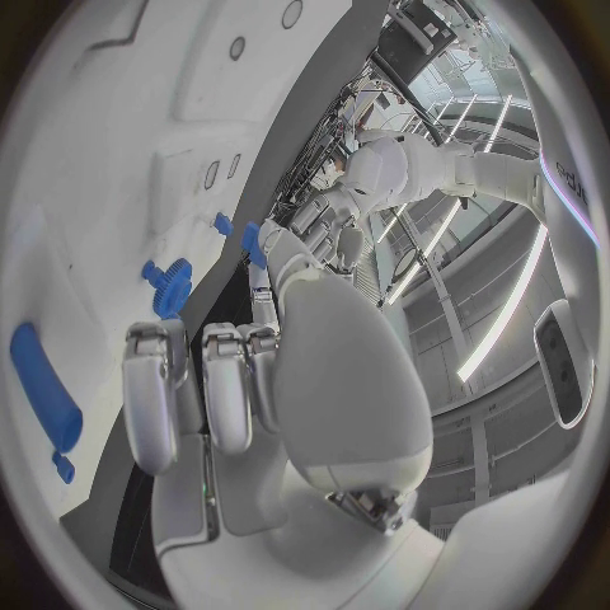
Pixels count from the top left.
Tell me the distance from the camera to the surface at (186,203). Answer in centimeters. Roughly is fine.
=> 11
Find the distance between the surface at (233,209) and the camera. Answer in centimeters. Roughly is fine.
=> 25
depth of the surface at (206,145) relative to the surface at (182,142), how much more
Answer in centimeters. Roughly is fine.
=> 2
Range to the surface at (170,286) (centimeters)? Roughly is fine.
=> 15
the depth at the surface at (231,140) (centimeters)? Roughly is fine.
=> 12
